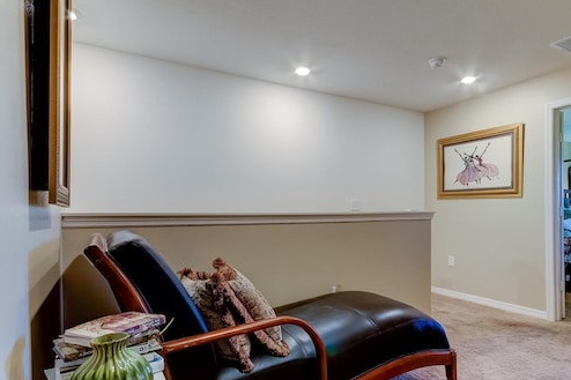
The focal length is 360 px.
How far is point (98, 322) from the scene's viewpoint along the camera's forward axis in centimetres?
105

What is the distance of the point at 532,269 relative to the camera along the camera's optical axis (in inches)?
129

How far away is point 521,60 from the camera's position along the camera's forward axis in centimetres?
296

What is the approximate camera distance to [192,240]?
213 cm

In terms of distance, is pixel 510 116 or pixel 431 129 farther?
pixel 431 129

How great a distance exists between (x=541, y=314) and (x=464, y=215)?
1.29 metres

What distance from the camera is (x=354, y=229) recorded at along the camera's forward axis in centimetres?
265

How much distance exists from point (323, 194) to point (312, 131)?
0.71m

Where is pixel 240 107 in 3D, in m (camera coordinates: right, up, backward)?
(-0.42, 0.80, -3.55)

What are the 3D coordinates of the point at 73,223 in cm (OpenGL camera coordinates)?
(-106, -17, -190)

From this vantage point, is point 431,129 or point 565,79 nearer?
point 565,79

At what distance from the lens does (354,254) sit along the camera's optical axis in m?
2.66

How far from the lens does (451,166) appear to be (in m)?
4.21

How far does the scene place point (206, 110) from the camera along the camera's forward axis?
3.39 meters

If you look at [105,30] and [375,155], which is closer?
[105,30]

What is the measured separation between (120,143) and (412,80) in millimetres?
2759

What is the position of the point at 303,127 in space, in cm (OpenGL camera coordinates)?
(21, 67, -386)

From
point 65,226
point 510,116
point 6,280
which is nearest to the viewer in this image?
point 6,280

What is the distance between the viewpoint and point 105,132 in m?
3.01

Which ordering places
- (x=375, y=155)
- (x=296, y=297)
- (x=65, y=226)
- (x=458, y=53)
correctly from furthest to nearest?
(x=375, y=155), (x=458, y=53), (x=296, y=297), (x=65, y=226)

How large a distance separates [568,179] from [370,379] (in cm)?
680

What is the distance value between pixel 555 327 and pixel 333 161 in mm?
2652

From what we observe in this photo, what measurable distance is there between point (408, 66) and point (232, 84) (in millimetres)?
1661
